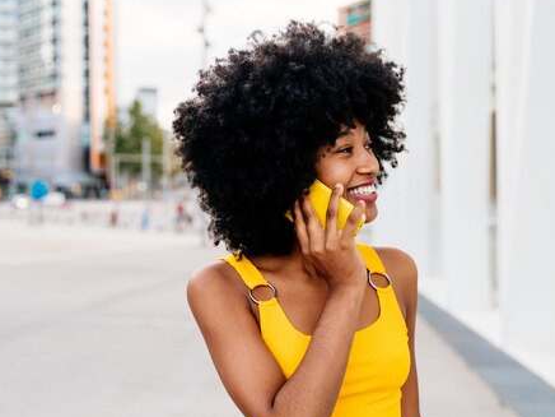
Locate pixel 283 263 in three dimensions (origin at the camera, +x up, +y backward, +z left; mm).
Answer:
(-127, -1573, -13)

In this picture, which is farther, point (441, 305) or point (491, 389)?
point (441, 305)

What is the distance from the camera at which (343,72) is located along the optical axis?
1.64 meters

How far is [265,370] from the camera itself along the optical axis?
133 centimetres

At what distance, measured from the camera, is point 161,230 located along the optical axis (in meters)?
37.1

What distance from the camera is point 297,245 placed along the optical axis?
63.3 inches

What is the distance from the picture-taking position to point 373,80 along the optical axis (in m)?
1.70

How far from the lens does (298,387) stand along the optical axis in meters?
1.28

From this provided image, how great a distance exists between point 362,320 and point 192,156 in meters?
0.58

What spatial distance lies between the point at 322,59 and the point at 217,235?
1.68ft

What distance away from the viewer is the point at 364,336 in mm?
1459

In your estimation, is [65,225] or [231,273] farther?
[65,225]

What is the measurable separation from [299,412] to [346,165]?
1.92 ft

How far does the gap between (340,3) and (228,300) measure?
2626mm

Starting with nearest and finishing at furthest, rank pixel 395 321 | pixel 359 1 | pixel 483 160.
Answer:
pixel 395 321
pixel 359 1
pixel 483 160

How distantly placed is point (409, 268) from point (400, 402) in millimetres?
334

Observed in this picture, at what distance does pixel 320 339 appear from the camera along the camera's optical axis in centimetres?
131

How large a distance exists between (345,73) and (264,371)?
74 centimetres

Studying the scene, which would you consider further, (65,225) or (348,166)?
(65,225)

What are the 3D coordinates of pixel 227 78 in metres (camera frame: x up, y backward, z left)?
(0.31, -1.62, 0.12)

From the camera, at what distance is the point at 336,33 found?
1.73 metres

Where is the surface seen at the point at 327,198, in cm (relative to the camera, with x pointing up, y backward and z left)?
(2, -146, -11)

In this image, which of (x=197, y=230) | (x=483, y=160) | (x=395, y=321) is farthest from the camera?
(x=197, y=230)
